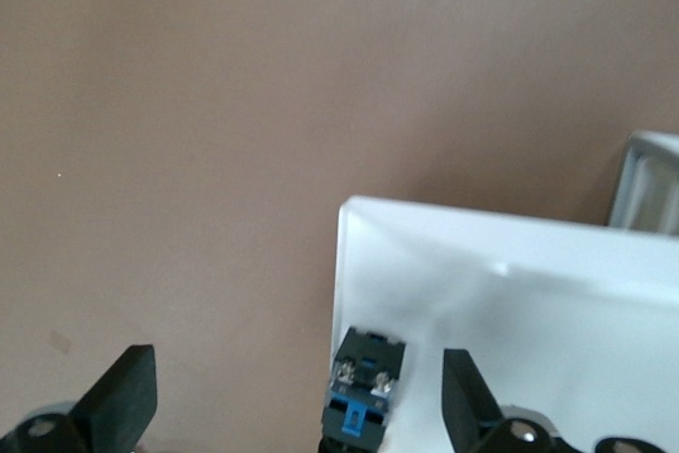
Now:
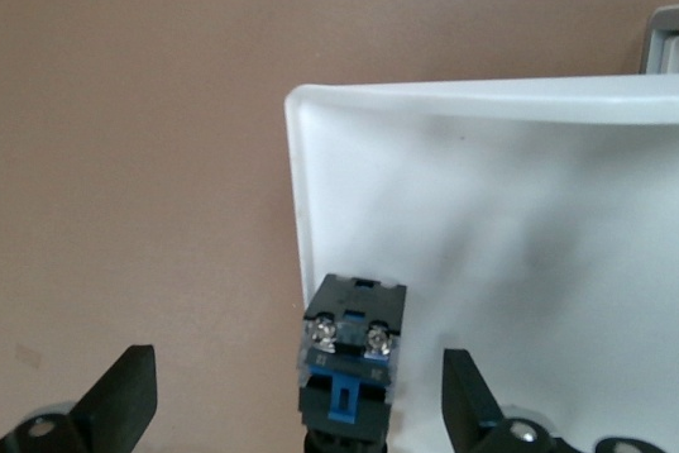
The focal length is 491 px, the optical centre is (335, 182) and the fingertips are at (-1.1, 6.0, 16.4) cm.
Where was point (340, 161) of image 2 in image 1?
[374, 251]
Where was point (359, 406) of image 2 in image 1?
[364, 425]
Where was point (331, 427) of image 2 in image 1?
[342, 437]
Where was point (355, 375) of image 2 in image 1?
[364, 403]
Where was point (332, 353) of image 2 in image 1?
[350, 385]
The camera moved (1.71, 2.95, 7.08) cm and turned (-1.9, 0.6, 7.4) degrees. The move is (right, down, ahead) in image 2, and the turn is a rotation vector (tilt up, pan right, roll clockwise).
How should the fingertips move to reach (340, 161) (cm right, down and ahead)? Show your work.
Same point in image 1: (374, 251)
Lens distortion: small
Without the rotation = (374, 251) rotated by (1.9, -0.6, -7.4) degrees = (376, 229)
Parallax in y = 229 - 161 = 68 px
Pixels from centre = 229 - 182 = 47 px
Depth = (focal length * move down - pixels from centre * move ahead) / parallax = (491 * 2.95 - 47 * 7.08) / 68 = (1448.45 - 332.76) / 68 = 1115.69 / 68 = 16.4 cm
Right of the camera = (x - centre x) * depth / focal length = (340 - 335) * 16.4 / 491 = 0.2 cm
Down from the camera = (y - centre y) * depth / focal length = (161 - 182) * 16.4 / 491 = -0.7 cm
From the fingertips = (right, down, depth) - fingertips = (0.2, -0.7, 16.4) - (-1.1, 6.0, 16.4) = (1.3, -6.7, 0.0) cm
Between the fingers? no
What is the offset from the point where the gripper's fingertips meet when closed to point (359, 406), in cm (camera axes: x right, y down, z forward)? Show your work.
Same point in image 1: (364, 425)
Lens distortion: small
Without the rotation = (364, 425) rotated by (1.9, -0.6, -7.4) degrees = (388, 400)
Parallax in x = 388 - 359 = 29 px
Pixels from centre = 388 - 335 = 53 px
Depth = (focal length * move right - pixels from centre * move ahead) / parallax = (491 * 1.71 - 53 * 7.08) / 29 = (839.61 - 375.24) / 29 = 464.37 / 29 = 16.0 cm
Right of the camera = (x - centre x) * depth / focal length = (359 - 335) * 16.0 / 491 = 0.8 cm
Down from the camera = (y - centre y) * depth / focal length = (406 - 182) * 16.0 / 491 = 7.3 cm
From the fingertips = (right, down, depth) - fingertips = (0.8, 7.3, 16.0) - (-1.1, 6.0, 16.4) = (1.9, 1.3, -0.4) cm
Between the fingers? maybe
